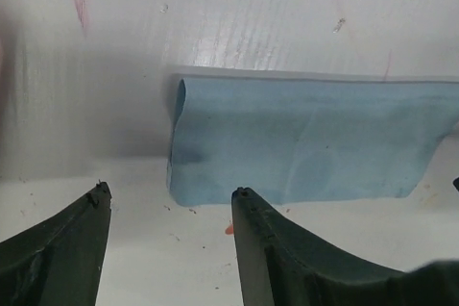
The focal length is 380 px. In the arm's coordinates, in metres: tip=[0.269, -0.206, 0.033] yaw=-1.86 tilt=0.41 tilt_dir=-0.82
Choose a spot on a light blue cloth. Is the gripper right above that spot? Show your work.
Light blue cloth: pixel (295, 140)
Spot straight below the gripper: (165, 167)
Offset right in the picture ≈ 0.060 m
Offset up in the picture ≈ 0.008 m
Picture right, in the arm's axes = (cos(yaw), sin(yaw)) = (cos(-1.86), sin(-1.86)) = (-0.285, -0.958)
Picture up, in the arm's axes = (-sin(yaw), cos(yaw)) = (0.958, -0.285)
Move = offset right × picture right + offset up × picture up = 0.060 × (-0.285, -0.958) + 0.008 × (0.958, -0.285) = (-0.009, -0.060) m
New position = tip + move = (0.269, -0.206) + (-0.009, -0.060) = (0.260, -0.266) m
Length of the move = √((-0.009)² + (-0.060)²) = 0.061 m
Lined up (within 0.02 m)? 0.061 ≥ 0.02, so no
